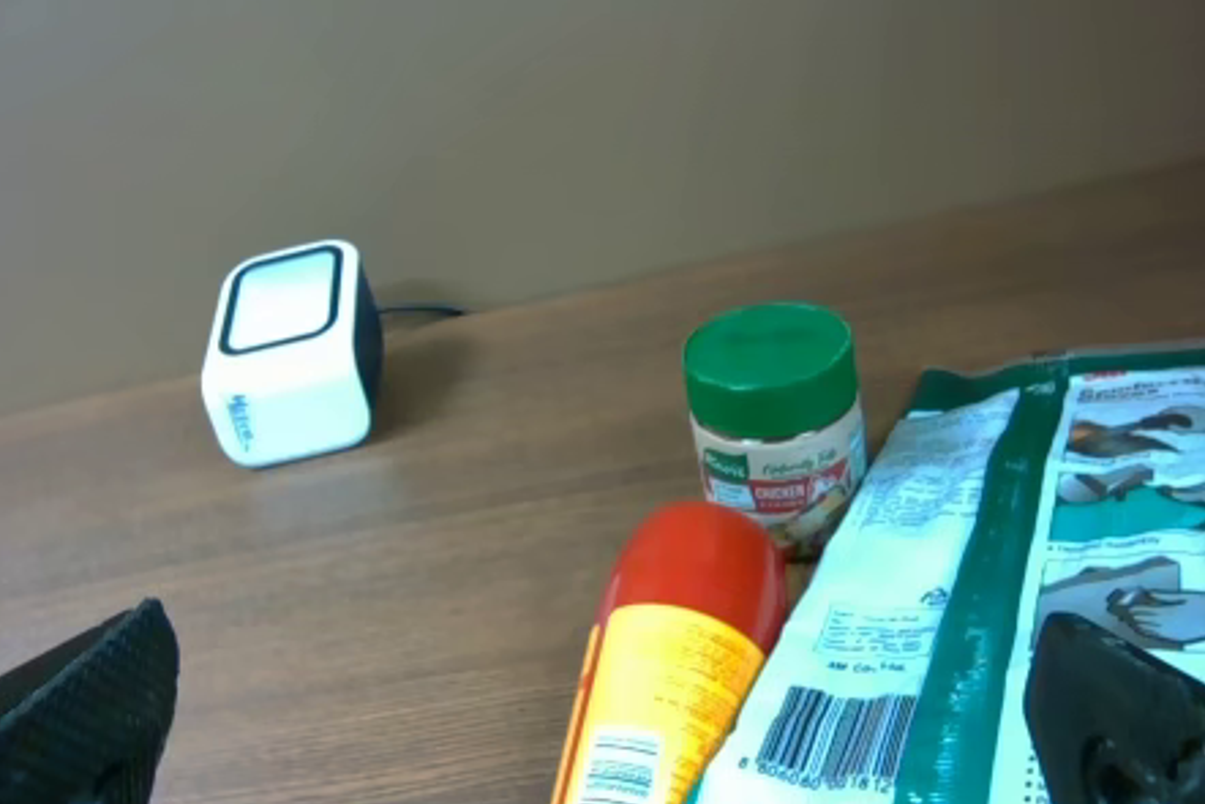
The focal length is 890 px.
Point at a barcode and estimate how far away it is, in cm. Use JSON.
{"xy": [832, 742], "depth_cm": 22.2}
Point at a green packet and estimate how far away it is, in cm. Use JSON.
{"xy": [1067, 483], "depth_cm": 27.9}
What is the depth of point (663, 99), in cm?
57.3
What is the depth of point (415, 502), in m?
0.444
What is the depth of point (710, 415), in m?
0.335
